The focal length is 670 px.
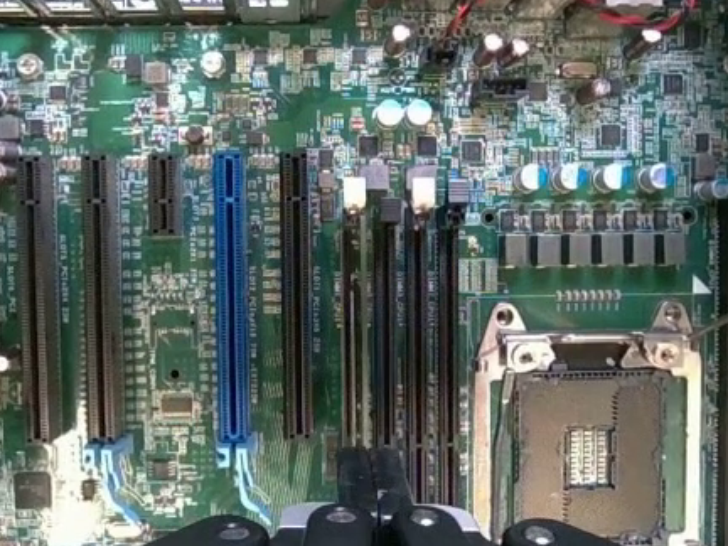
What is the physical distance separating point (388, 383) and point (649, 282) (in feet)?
0.31

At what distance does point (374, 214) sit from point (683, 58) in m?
0.12

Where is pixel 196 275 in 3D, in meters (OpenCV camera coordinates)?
(-0.055, 0.001, 0.214)

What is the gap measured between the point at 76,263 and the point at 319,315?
81mm

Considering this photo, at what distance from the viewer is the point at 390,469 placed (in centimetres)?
14.6

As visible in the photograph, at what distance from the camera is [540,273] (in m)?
0.22

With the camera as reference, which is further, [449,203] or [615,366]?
[615,366]

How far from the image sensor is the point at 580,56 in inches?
8.83

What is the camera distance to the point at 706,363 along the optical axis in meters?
0.23

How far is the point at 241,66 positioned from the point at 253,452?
0.415ft

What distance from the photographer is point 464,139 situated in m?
0.22

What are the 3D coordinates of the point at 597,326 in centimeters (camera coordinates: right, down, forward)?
(7.7, 1.8, 22.6)

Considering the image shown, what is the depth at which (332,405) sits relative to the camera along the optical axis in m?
0.22

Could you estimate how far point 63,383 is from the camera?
0.21 m

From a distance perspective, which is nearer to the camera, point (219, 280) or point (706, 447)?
point (219, 280)

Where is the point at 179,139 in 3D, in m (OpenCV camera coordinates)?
(-0.060, -0.044, 0.212)

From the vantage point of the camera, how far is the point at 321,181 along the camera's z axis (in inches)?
8.51

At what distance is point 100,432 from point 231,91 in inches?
4.60

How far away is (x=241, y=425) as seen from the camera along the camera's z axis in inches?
8.17

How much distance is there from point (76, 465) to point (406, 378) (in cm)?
11.3
